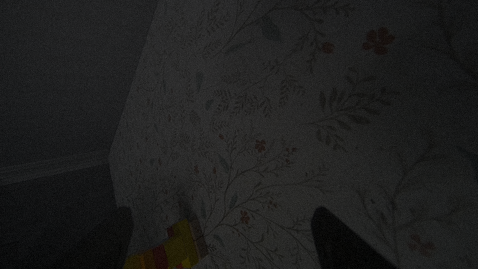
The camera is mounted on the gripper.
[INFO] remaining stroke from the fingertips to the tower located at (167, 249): 0.09 m.
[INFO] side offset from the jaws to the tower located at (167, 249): Left by 0.08 m.
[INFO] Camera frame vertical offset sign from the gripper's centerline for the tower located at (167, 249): Down.
